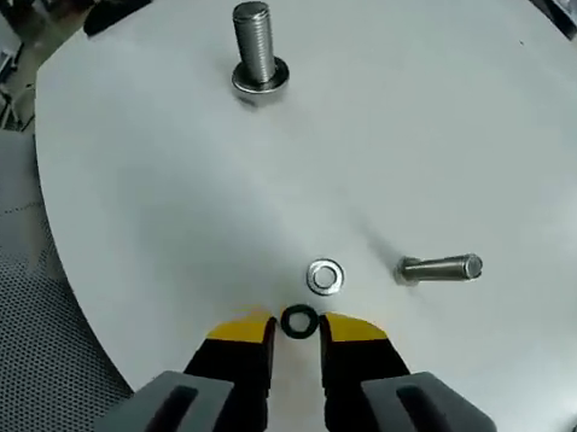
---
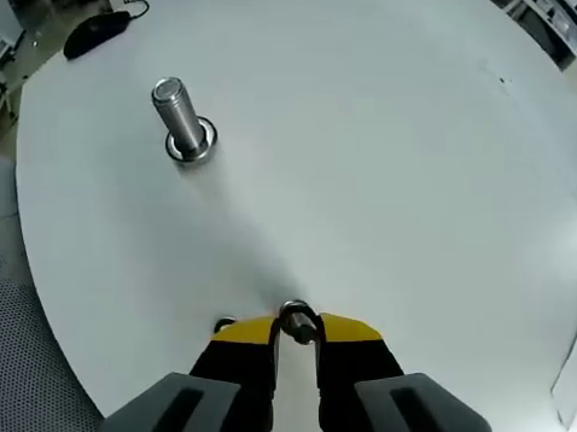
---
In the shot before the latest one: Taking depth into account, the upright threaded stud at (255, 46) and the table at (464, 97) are 171mm apart.
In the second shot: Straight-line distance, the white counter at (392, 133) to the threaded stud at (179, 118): 158mm.
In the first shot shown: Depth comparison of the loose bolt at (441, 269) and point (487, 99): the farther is point (487, 99).
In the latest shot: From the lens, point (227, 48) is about 205mm away.
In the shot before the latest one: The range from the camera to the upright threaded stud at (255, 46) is 112mm.
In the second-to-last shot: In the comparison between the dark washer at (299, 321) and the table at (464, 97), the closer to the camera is the dark washer.
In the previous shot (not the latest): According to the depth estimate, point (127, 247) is 135mm from the camera.
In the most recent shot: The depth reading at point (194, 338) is 137mm.
